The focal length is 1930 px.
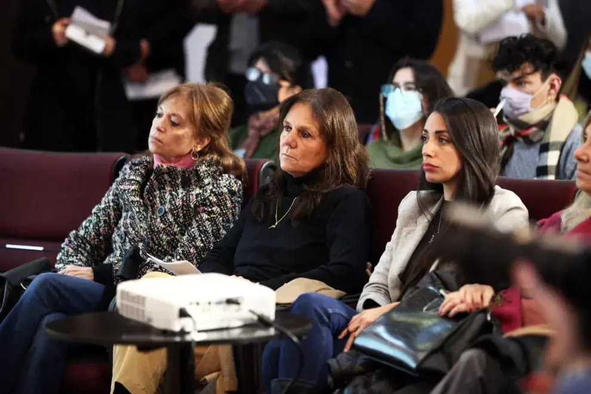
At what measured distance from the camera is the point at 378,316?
5.78 metres

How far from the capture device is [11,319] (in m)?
6.36

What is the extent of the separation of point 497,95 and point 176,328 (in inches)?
172

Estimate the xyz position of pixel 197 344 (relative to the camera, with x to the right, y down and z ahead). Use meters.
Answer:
(-0.24, 0.36, 4.67)

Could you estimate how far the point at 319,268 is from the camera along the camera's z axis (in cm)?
643

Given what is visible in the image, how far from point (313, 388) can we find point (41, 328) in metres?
1.20

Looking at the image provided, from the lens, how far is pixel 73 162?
26.6 ft

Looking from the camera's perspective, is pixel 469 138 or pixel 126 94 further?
pixel 126 94

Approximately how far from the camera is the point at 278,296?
613cm

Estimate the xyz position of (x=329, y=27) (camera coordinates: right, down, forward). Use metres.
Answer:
(0.18, -0.92, 10.46)

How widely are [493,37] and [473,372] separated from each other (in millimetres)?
5436

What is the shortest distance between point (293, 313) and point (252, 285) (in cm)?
60

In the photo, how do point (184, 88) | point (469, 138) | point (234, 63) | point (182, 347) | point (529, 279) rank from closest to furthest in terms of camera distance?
point (529, 279) < point (182, 347) < point (469, 138) < point (184, 88) < point (234, 63)

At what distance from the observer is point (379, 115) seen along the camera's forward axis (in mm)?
9499

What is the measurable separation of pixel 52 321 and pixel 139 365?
34.5 inches

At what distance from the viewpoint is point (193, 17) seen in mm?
10772

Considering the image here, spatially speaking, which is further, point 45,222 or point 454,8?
point 454,8

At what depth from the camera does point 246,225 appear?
699 cm

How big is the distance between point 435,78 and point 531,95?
0.56 m

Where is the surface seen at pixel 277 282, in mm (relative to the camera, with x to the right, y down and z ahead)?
(-59, 286, 6440)

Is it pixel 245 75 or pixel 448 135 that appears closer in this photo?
pixel 448 135

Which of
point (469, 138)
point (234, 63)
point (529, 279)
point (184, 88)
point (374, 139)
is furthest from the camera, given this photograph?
point (234, 63)

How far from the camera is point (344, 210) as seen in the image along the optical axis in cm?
657
